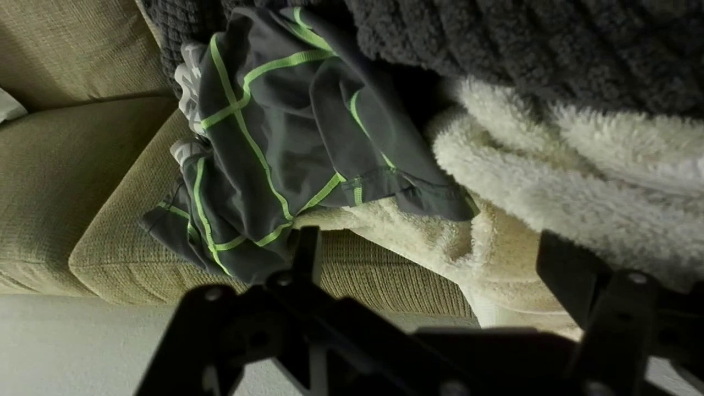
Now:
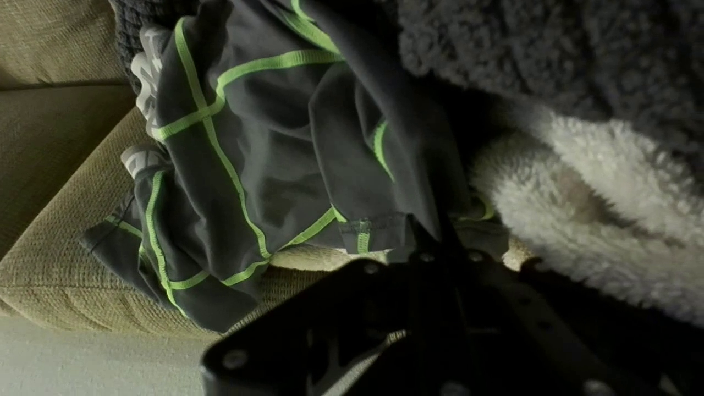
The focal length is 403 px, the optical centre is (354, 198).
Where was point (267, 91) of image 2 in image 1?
[280, 83]
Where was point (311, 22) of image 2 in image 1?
[309, 29]
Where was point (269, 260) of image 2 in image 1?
[292, 223]
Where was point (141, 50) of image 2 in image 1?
[181, 62]
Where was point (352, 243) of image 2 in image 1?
[351, 198]
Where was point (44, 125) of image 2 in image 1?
[99, 134]
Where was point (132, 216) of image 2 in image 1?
[180, 201]
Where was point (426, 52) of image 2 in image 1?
[368, 42]
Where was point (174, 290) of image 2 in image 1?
[218, 251]
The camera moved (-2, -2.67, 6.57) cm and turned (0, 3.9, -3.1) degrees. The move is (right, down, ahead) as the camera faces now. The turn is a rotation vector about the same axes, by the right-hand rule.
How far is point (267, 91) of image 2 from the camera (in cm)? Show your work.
In image 1: (280, 83)
Lens distortion: small
Corrected for the turn = (280, 83) rotated by (0, -3.9, 3.1) degrees = (258, 77)
Parallax in y = 77 - 91 = -14 px
Pixels from centre = 77 - 198 = -121 px
Depth = (focal length * move down - pixels from centre * move ahead) / parallax = (403 * (-2.67) - (-121) * 6.57) / (-14) = (-1076.01 - (-794.97)) / (-14) = -281.04 / (-14) = 20.1 cm
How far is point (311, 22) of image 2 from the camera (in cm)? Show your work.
In image 1: (309, 29)
Lens distortion: small
Corrected for the turn = (309, 29) rotated by (0, -3.9, 3.1) degrees = (290, 24)
Parallax in x = 290 - 311 = -21 px
Pixels from centre = 290 - 354 = -64 px
Depth = (focal length * move right - pixels from centre * move ahead) / parallax = (403 * (-2) - (-64) * 6.57) / (-21) = (-806 - (-420.48)) / (-21) = -385.52 / (-21) = 18.4 cm
